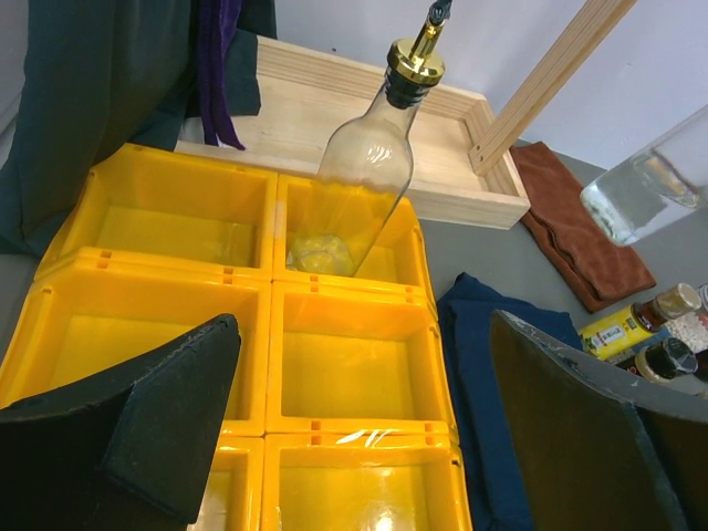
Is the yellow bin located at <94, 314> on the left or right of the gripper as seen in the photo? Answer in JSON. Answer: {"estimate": "left"}
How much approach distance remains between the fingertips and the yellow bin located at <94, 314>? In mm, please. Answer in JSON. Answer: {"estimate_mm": 116}
